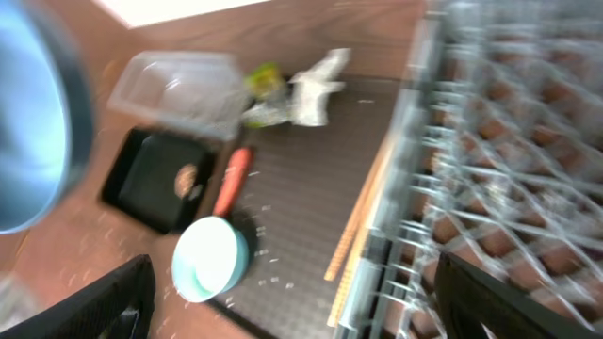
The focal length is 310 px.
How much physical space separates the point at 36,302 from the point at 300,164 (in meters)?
0.720

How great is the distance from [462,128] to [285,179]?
0.260 metres

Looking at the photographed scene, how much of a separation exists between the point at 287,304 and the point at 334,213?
0.140m

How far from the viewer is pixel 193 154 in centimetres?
61.2

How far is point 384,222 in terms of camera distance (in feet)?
1.073

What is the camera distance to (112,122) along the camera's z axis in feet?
2.701

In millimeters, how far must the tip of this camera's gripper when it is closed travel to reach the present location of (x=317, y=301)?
337

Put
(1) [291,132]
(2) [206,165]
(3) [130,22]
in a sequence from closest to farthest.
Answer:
1. (1) [291,132]
2. (2) [206,165]
3. (3) [130,22]

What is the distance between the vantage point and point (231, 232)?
18.06 inches

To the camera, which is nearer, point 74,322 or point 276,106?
point 74,322

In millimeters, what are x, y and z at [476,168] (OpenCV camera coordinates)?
(206, 0, 353)

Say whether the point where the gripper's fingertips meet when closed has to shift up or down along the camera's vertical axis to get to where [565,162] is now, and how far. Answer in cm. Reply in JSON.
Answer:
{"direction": "up", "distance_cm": 4.1}

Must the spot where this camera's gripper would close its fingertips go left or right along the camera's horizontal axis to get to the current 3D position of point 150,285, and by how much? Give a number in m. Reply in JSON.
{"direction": "left", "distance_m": 0.043}

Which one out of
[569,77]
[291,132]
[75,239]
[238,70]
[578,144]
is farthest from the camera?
[75,239]

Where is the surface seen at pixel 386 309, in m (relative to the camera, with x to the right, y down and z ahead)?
(0.103, 0.165, 0.355)

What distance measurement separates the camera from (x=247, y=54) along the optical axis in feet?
2.139

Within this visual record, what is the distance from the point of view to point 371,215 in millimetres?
308

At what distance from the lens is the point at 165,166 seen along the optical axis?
64.4 cm

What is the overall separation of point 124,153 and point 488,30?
72.0 cm

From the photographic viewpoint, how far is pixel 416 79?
13.48 inches

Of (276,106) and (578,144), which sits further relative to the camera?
(276,106)

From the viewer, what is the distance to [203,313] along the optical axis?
479 millimetres

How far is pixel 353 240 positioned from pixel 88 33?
98.1 centimetres

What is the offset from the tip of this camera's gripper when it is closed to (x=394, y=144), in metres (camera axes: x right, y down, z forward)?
(0.101, -0.060, 0.228)

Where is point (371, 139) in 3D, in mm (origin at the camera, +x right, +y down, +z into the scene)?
(106, -41, 443)

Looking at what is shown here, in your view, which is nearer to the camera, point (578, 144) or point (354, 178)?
point (578, 144)

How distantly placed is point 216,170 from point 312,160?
19.8 cm
